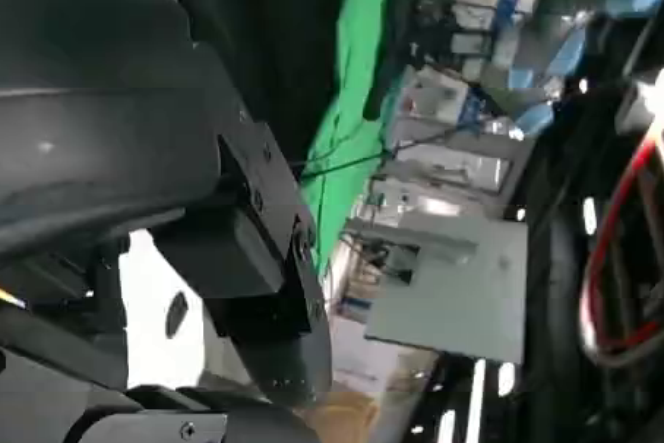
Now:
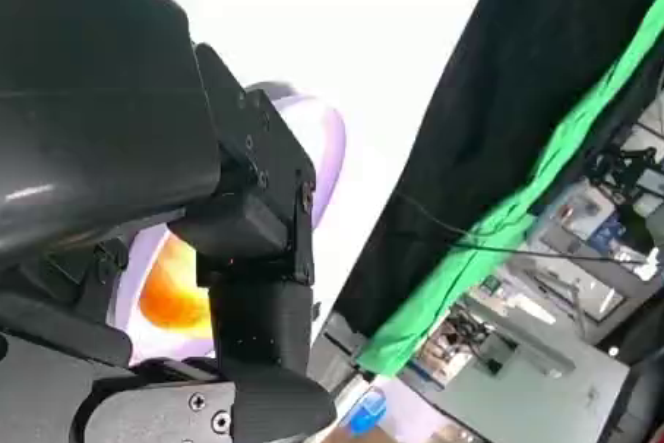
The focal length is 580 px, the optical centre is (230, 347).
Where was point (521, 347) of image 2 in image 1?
[423, 248]
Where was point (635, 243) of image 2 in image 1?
[493, 109]
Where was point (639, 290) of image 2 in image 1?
[520, 150]
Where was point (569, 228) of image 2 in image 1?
[436, 119]
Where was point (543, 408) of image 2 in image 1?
[465, 295]
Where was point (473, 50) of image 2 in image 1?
out of view
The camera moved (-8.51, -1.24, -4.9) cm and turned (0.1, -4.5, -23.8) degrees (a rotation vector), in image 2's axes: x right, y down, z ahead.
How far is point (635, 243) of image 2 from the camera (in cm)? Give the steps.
In image 1: (493, 109)
Lens distortion: too large to triangulate
Depth by eye ~ 571.7 cm
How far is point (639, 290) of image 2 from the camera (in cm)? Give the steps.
In image 1: (520, 150)
Lens distortion: too large to triangulate
Depth by eye ~ 561.2 cm
